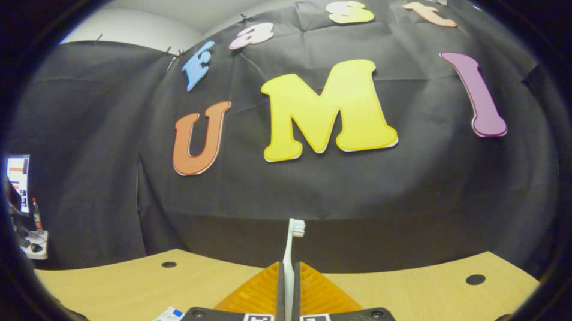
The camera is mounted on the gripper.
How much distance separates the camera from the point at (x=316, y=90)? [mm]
488 mm.
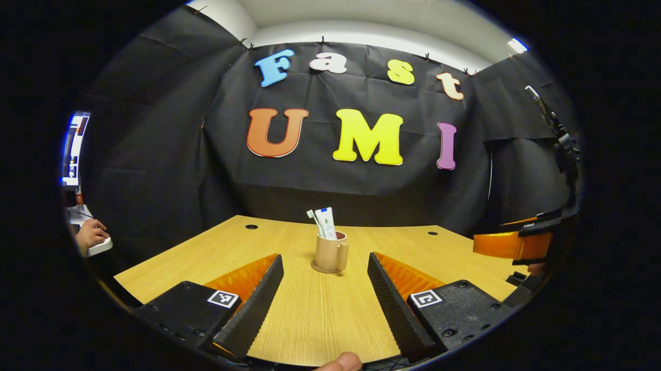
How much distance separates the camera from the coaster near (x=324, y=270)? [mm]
383 mm.
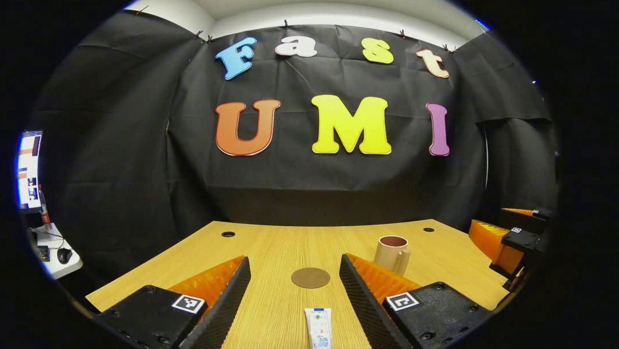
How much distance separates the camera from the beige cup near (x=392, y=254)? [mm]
338 mm.
